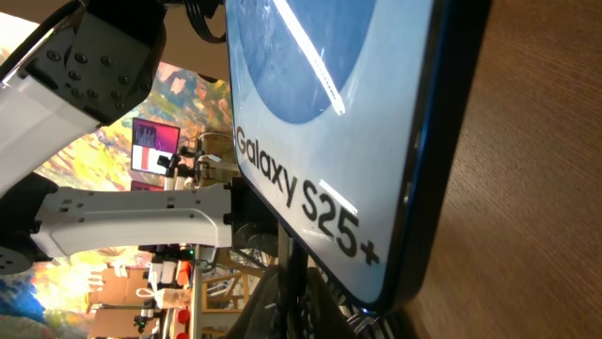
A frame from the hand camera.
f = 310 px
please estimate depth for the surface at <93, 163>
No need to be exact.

about 243 centimetres

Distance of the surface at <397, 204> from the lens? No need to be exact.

about 5 centimetres

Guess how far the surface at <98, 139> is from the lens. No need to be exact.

about 237 centimetres

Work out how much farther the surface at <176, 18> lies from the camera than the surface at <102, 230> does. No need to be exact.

about 38 centimetres

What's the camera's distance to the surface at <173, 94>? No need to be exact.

about 232 centimetres

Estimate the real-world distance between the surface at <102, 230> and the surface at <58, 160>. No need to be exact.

about 265 centimetres

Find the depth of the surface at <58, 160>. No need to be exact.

about 238 centimetres

